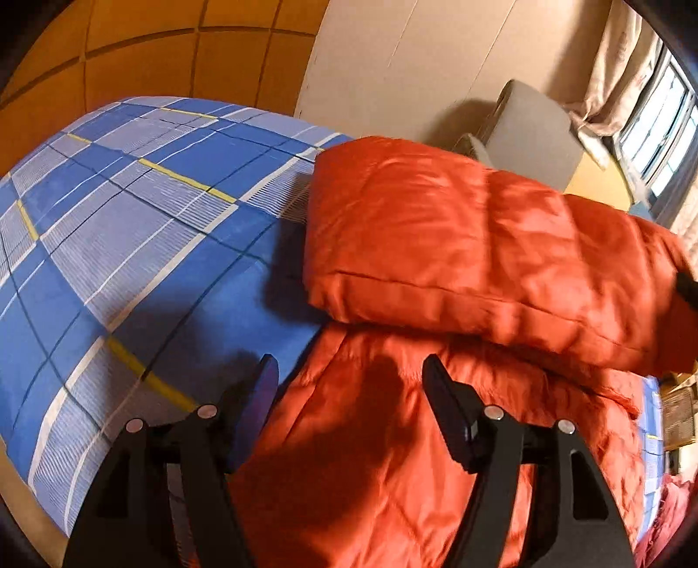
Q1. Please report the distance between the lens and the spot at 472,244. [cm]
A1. It's 13.3 cm away.

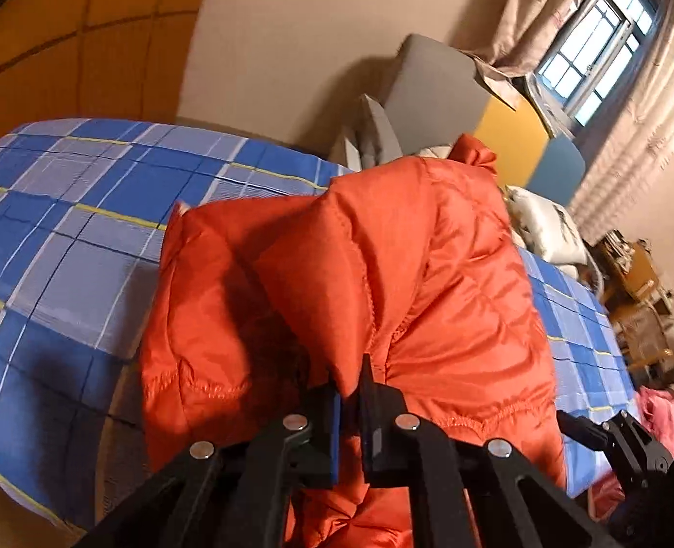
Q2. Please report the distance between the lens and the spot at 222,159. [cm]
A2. It's 41.2 cm away.

